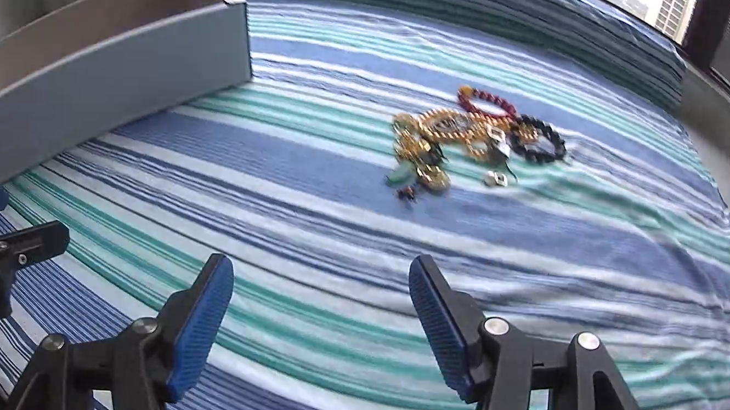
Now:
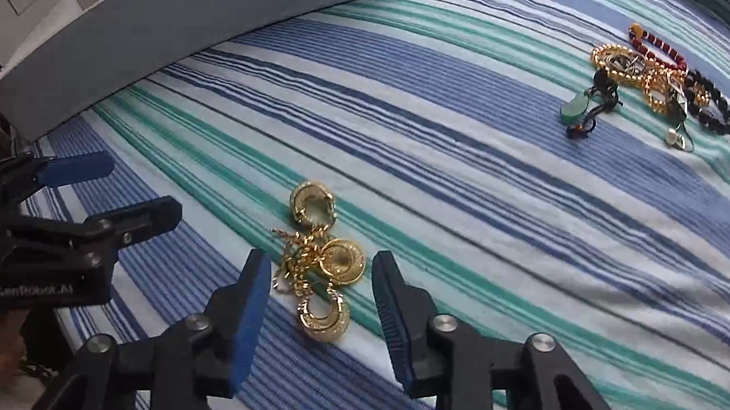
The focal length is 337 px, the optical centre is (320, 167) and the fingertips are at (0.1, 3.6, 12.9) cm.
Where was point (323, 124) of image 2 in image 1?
[192, 208]
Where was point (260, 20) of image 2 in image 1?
[137, 112]
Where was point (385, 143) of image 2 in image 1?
[240, 220]
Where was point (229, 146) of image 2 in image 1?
[119, 228]
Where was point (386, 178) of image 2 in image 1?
[242, 246]
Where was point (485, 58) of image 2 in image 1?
[322, 141]
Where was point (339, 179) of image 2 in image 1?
[208, 251]
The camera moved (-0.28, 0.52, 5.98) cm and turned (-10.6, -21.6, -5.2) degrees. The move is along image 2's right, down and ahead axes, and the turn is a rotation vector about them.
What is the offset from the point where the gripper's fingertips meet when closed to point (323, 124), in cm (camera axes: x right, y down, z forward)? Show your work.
Match in image 1: (192, 208)
Lens distortion: too large to triangulate
Depth by eye ≈ 20.8 cm
Right of the camera = (x - centre x) * depth / focal length = (323 - 320) * 20.8 / 337 = 0.2 cm
Down from the camera = (y - centre y) * depth / focal length = (124 - 167) * 20.8 / 337 = -2.7 cm
From the fingertips = (right, down, depth) - fingertips = (0.2, -2.7, 20.8) - (0.1, 3.6, 12.9) = (0.1, -6.3, 7.9) cm
Would the fingertips close on that exact spot? no
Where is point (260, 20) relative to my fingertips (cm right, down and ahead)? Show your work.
Match in image 1: (137, 112)
Lens distortion: too large to triangulate
Depth by eye ≈ 28.9 cm
Right of the camera ≈ -5.6 cm
Down from the camera ≈ -13.7 cm
From the fingertips = (right, down, depth) - fingertips = (-5.6, -13.7, 28.9) - (0.1, 3.6, 12.9) = (-5.7, -17.3, 16.0) cm
Would the fingertips close on that exact spot? no
